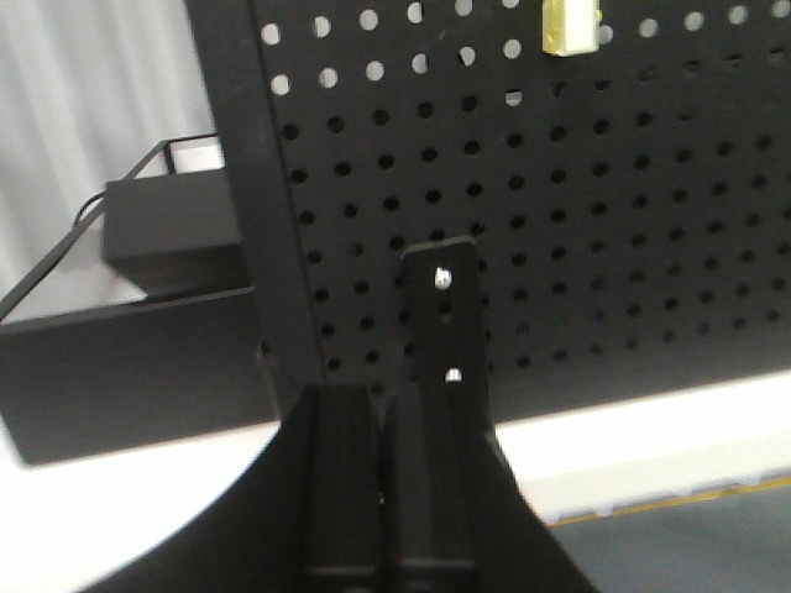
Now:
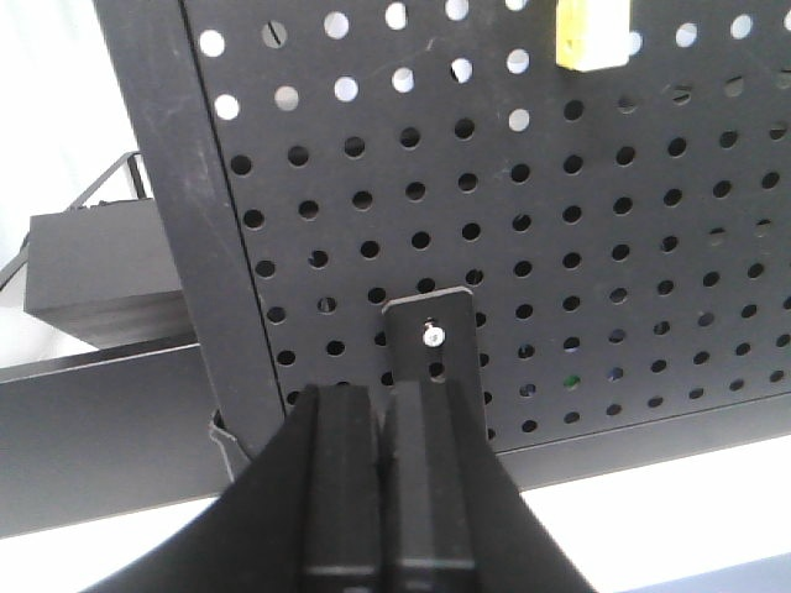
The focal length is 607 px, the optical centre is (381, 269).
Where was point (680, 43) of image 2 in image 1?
[643, 35]
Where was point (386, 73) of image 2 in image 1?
[407, 58]
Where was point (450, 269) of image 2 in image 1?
[457, 222]
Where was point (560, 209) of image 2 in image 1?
[548, 172]
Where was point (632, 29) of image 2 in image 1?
[603, 23]
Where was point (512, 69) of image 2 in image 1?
[507, 55]
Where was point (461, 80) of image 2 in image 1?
[467, 64]
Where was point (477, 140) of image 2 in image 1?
[479, 113]
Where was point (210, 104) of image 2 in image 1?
[268, 82]
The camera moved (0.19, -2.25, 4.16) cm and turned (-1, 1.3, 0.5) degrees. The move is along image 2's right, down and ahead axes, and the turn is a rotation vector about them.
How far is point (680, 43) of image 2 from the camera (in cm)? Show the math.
Same point in image 1: (643, 35)
Lens distortion: small
Corrected for the turn = (643, 35) rotated by (1, -1.3, -0.5) degrees = (626, 23)
Parallax in x = 626 - 680 = -54 px
Pixels from centre = 626 - 381 = 245 px
Depth = (focal length * move right - pixels from centre * move ahead) / parallax = (607 * 0.19 - 245 * 4.16) / (-54) = (115.33 - 1019.2) / (-54) = -903.87 / (-54) = 16.7 cm
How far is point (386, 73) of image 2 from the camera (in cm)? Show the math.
Same point in image 1: (407, 58)
Lens distortion: small
Corrected for the turn = (407, 58) rotated by (1, -1.3, -0.5) degrees = (391, 46)
Parallax in y = 46 - 73 = -27 px
Pixels from centre = 46 - 269 = -223 px
Depth = (focal length * move down - pixels from centre * move ahead) / parallax = (607 * (-2.25) - (-223) * 4.16) / (-27) = (-1365.75 - (-927.68)) / (-27) = -438.07 / (-27) = 16.2 cm
